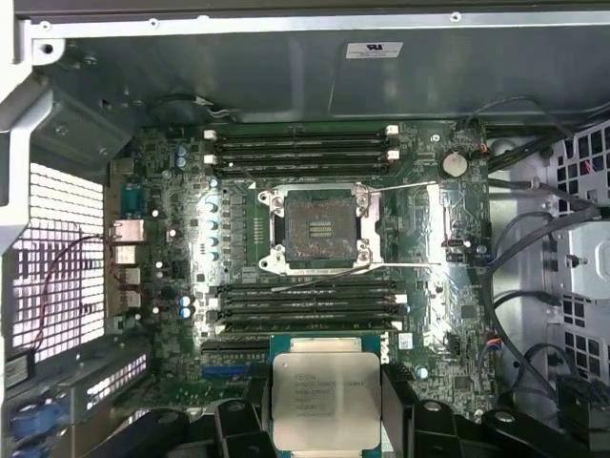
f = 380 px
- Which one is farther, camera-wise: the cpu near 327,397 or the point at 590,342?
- the point at 590,342
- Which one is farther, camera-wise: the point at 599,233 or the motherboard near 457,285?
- the motherboard near 457,285
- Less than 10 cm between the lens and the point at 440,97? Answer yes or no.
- no
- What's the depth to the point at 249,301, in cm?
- Its depth is about 31.2 cm.
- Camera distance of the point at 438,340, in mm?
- 314 mm from the camera.
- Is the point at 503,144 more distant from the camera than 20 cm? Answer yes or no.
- yes
